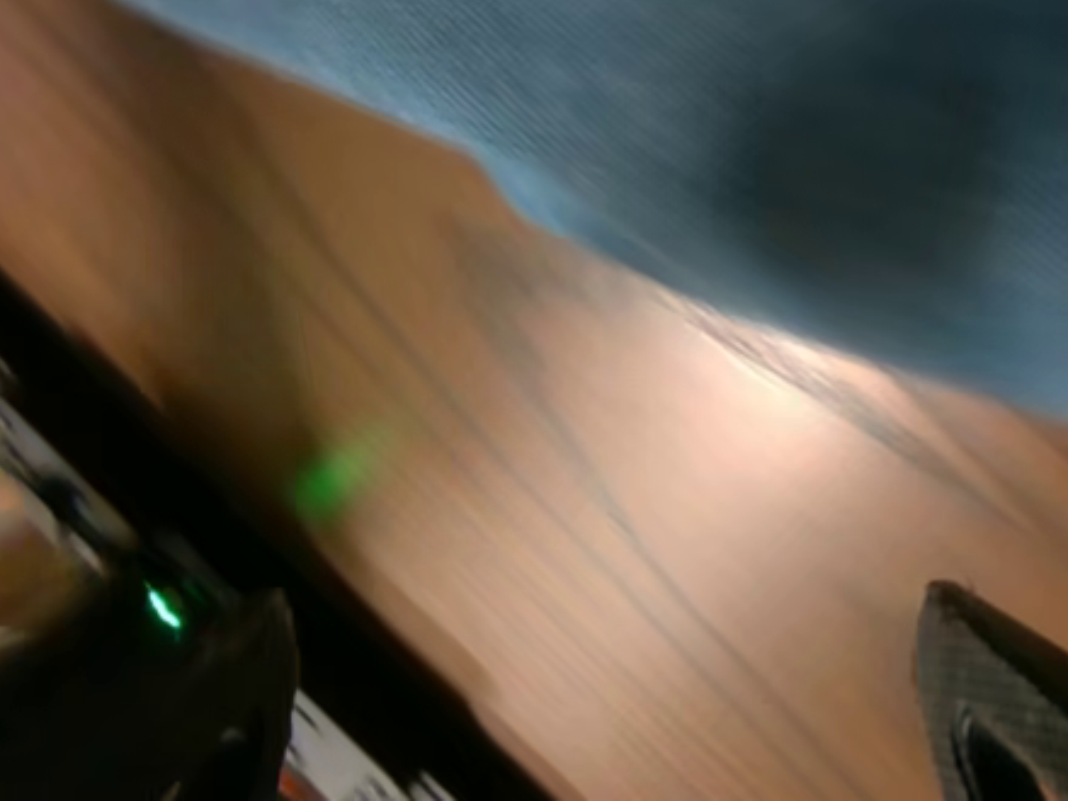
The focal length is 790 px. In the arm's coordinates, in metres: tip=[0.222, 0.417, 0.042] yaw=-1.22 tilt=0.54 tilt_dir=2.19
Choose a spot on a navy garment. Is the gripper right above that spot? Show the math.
Navy garment: at (986, 149)
Where the gripper would land: (763, 412)
Gap right in the picture ≈ 0.024 m
Gap up in the picture ≈ 0.050 m
Picture right, in the arm's axes = (cos(yaw), sin(yaw)) = (cos(-1.22), sin(-1.22)) = (0.344, -0.939)
Picture up, in the arm's axes = (-sin(yaw), cos(yaw)) = (0.939, 0.344)
Move = gap right × picture right + gap up × picture up = 0.024 × (0.344, -0.939) + 0.050 × (0.939, 0.344) = (0.055, -0.005) m
New position = tip + move = (0.222, 0.417) + (0.055, -0.005) = (0.277, 0.412) m
Distance to move = √(0.055² + (-0.005)²) = 0.055 m
Lined up (within 0.02 m)? 0.055 ≥ 0.02, so no
